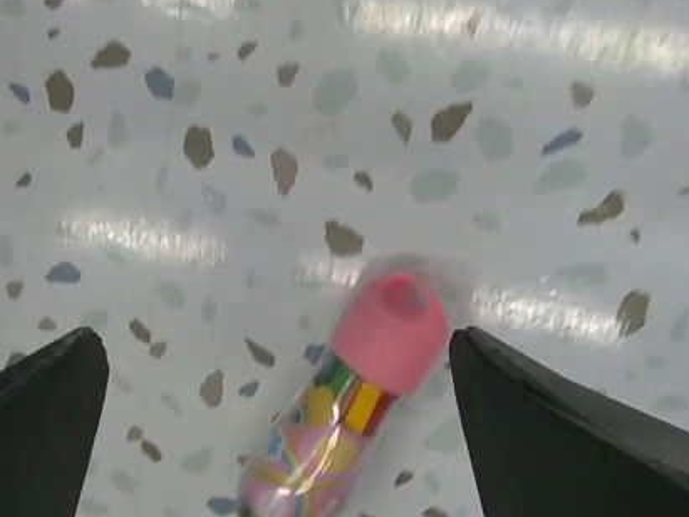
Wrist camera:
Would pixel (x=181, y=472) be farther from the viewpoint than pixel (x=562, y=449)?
yes

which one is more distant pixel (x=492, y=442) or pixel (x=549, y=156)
Pixel (x=549, y=156) lies farther out.

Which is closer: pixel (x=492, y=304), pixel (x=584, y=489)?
It's pixel (x=584, y=489).

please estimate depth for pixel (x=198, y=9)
It's 28.1 cm away.

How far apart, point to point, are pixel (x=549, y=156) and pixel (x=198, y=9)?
Around 16.2 cm, point to point.

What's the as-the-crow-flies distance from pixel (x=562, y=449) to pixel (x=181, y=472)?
I'd say 28.6 cm.

